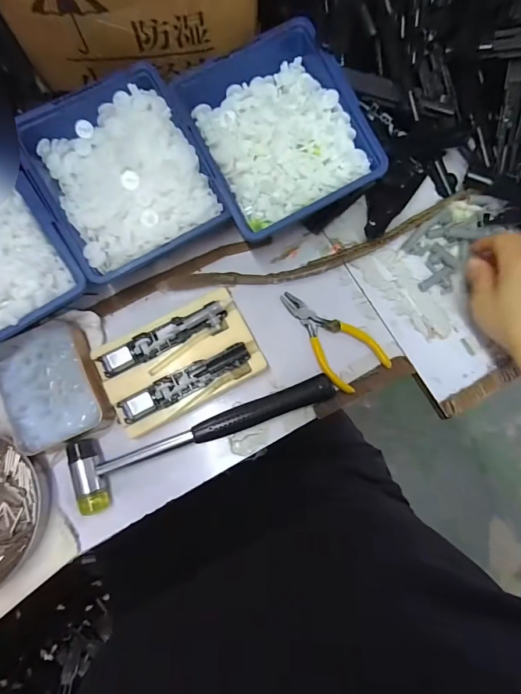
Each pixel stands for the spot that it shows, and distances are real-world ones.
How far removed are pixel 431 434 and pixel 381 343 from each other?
78.4cm

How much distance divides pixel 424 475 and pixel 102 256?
1030 mm

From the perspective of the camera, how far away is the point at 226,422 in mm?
320

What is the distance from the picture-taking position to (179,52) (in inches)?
13.34

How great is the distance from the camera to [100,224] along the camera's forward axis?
1.011ft

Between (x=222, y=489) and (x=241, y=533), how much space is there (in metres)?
0.054

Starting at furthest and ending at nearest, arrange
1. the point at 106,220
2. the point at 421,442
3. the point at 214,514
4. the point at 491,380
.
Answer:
the point at 421,442
the point at 214,514
the point at 491,380
the point at 106,220

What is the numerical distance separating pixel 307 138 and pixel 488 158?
0.194 metres

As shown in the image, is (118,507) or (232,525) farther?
(232,525)

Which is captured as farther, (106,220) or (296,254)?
(296,254)

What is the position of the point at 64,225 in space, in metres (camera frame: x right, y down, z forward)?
(-0.168, -0.105, 0.309)

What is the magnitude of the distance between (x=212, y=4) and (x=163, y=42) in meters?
0.055

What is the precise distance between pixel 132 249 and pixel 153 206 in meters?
0.042

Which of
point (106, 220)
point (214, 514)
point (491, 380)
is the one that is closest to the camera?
point (106, 220)

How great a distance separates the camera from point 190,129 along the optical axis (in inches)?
12.61

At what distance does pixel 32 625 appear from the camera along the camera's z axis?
1.912 ft

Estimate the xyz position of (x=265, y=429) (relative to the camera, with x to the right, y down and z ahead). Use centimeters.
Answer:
(0.5, 7.6, 33.0)

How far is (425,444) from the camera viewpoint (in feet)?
3.325

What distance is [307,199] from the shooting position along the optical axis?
0.326 m

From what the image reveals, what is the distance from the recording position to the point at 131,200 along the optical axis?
12.30 inches

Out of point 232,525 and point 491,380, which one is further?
point 232,525

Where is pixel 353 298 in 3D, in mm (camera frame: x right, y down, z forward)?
(93, -49, 360)

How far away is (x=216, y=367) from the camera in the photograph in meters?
0.326
